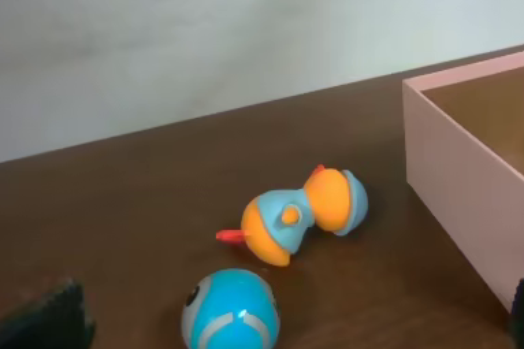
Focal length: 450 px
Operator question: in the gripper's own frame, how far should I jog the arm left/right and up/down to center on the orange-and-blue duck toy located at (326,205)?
Right: 1.7 cm / down: 12.2 cm
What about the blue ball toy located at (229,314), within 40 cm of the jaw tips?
Yes
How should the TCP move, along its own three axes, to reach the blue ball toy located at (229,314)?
Left: 4.2 cm / down: 12.2 cm / forward: 11.1 cm
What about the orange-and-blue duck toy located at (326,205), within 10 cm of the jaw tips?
No
